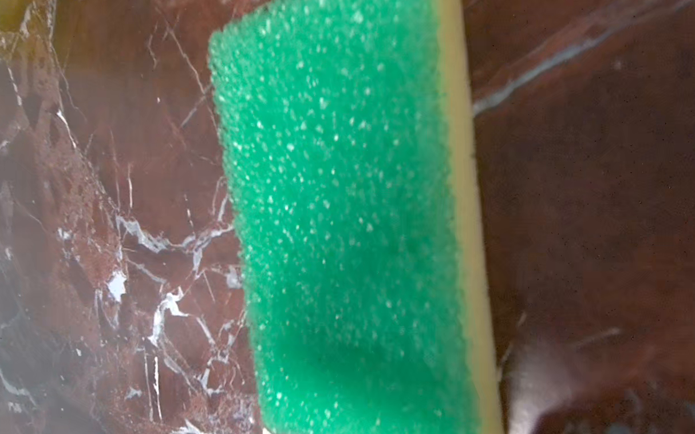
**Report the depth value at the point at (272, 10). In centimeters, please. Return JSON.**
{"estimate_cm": 10.1}

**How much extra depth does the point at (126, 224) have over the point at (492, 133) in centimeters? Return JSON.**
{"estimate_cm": 10.3}

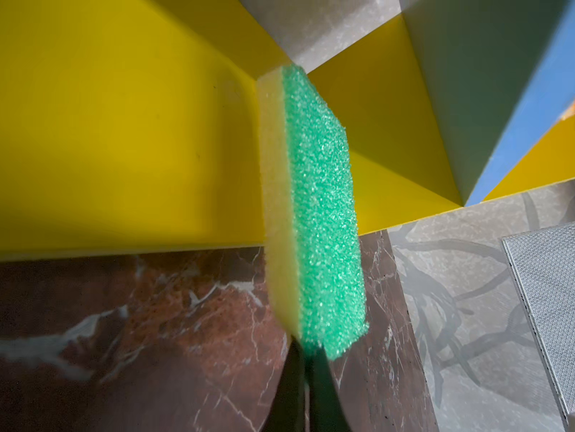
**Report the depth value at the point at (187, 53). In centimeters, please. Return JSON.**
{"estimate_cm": 14.6}

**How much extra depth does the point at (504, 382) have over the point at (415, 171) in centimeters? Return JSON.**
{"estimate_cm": 23.9}

